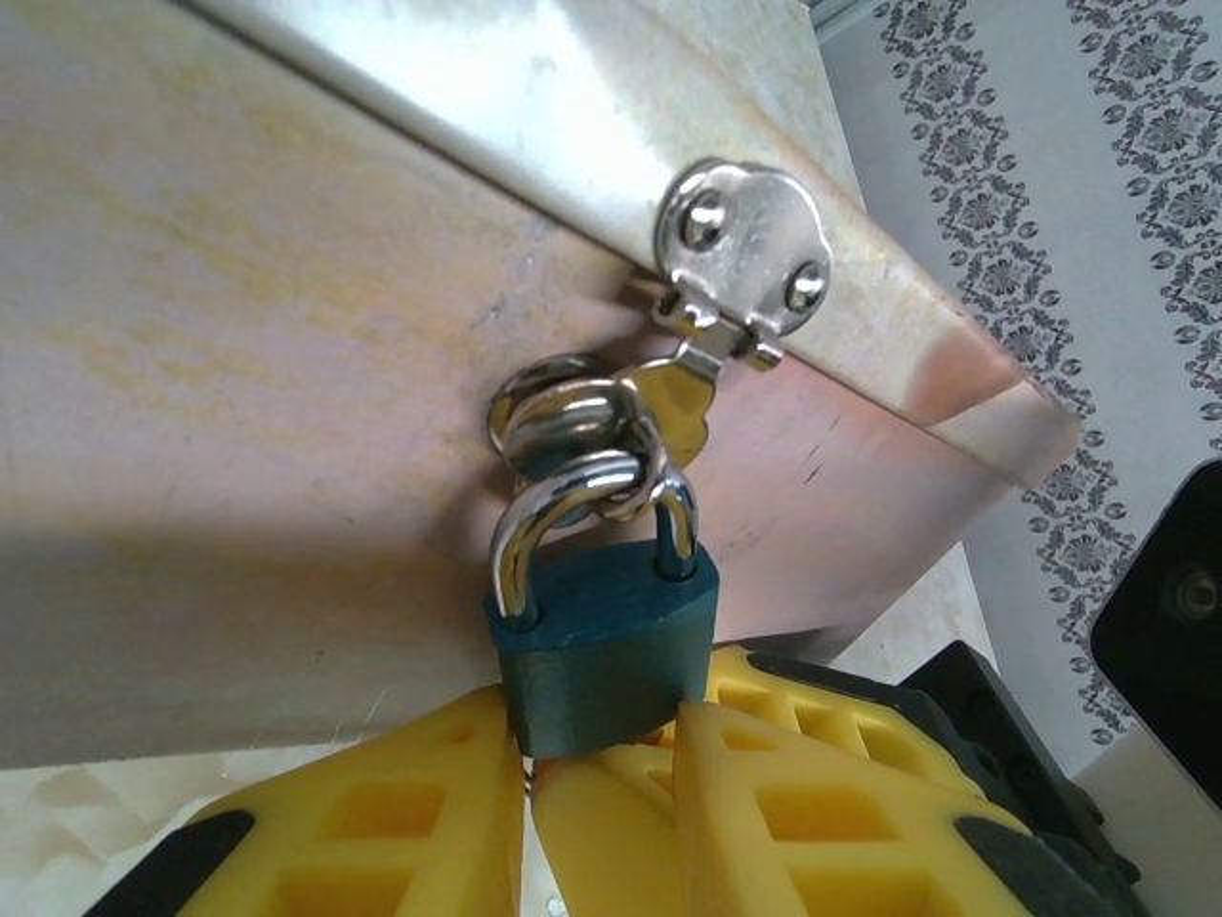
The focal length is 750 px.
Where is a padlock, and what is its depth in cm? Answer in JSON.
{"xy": [600, 631], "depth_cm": 7.6}
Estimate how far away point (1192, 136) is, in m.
0.544
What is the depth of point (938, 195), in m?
0.656
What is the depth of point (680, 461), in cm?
7.4
